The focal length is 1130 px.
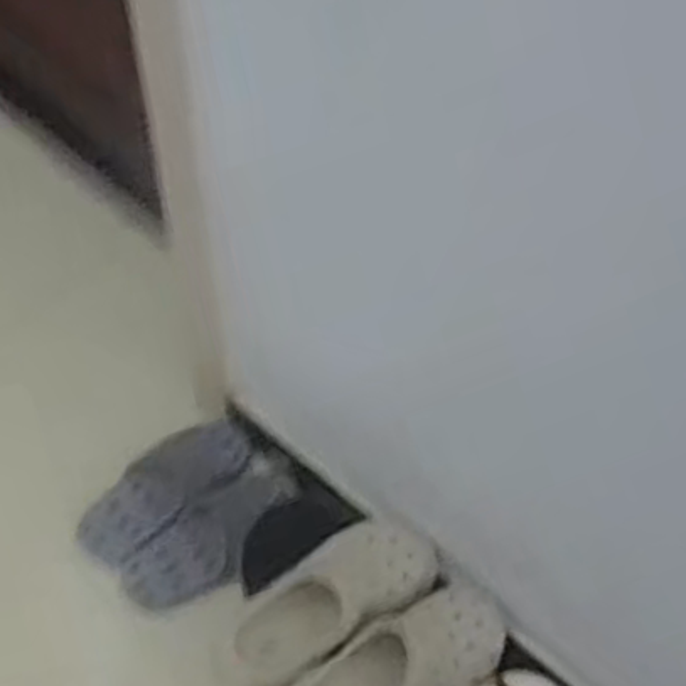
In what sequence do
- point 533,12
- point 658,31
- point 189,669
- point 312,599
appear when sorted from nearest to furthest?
point 658,31 < point 533,12 < point 312,599 < point 189,669

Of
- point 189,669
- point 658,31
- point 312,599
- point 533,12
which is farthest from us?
point 189,669

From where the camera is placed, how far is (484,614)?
4.135ft

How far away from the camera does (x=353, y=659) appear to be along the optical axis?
122.4 cm

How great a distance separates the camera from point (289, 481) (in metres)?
1.474

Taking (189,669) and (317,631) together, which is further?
(189,669)

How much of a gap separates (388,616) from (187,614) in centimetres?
32.4

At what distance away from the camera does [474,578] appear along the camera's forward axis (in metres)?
1.278

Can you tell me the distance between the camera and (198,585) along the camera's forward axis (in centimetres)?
142.1

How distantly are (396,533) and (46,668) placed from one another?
0.488 meters

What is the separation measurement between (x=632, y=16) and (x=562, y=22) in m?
0.053

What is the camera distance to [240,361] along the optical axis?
1307 mm

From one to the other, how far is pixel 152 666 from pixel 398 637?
1.243 ft

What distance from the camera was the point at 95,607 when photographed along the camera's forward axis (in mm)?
1415

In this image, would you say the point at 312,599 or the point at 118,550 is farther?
the point at 118,550

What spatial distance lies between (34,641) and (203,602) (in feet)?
0.723

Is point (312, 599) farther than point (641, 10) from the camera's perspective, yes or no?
Yes

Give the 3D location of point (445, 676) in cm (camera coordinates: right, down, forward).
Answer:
(11.1, 36.1, 121.5)

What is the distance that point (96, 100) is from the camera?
1662 mm

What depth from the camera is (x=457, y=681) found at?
1.222m

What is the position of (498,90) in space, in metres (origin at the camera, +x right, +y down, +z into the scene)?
(0.107, -0.175, 0.789)

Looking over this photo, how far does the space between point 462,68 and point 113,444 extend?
2.899 feet

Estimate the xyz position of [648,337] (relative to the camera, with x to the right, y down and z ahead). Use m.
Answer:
(0.196, -0.003, 0.731)
